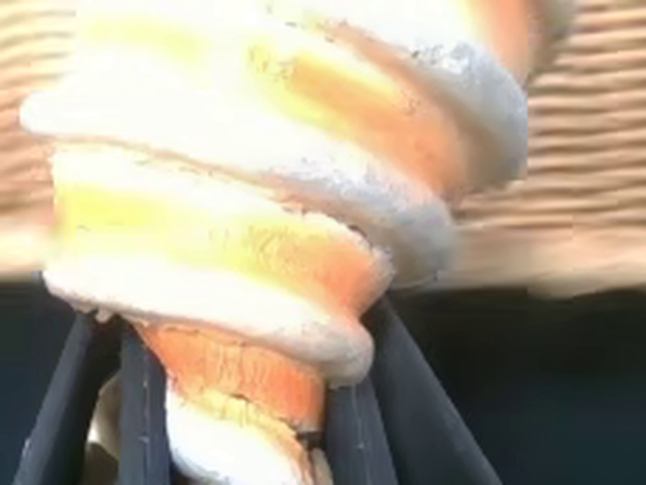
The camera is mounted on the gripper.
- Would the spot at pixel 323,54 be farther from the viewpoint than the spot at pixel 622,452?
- no
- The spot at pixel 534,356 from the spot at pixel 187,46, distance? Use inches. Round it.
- approximately 7 inches
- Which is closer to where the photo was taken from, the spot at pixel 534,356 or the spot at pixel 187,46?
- the spot at pixel 187,46
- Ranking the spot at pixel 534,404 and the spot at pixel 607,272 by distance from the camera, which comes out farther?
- the spot at pixel 534,404
